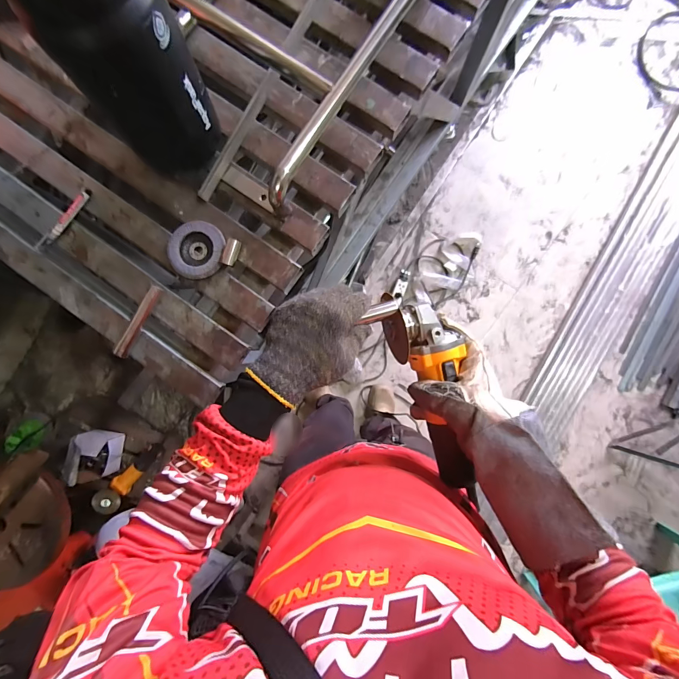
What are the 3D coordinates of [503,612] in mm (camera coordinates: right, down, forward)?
(110, 185, 220)

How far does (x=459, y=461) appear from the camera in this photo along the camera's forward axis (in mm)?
462

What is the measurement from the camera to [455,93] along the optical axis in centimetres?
111.3

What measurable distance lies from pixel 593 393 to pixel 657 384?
0.226 metres

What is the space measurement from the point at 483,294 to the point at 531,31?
101.0 cm

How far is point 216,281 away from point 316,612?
444mm

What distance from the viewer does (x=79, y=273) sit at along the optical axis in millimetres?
526

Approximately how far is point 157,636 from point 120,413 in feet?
4.291

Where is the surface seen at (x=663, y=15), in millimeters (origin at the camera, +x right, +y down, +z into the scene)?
(1227, -1226, 1306)

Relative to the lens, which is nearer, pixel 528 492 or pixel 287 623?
pixel 287 623

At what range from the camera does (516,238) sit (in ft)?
4.289

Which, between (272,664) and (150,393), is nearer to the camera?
(272,664)

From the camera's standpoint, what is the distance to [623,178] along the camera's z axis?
1285 millimetres

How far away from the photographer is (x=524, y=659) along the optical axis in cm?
19.0

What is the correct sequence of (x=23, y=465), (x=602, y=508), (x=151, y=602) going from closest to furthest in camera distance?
(x=151, y=602) → (x=23, y=465) → (x=602, y=508)

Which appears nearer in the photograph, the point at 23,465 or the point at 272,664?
the point at 272,664

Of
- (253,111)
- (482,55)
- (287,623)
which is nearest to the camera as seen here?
(287,623)

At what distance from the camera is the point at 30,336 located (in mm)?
1252

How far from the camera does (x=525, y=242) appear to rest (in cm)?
130.4

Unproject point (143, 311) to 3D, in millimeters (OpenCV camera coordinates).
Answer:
(-305, -42, 507)

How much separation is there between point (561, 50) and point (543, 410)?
1.382 m

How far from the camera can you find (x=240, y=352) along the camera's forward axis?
0.518m

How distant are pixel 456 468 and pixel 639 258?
1.337 m
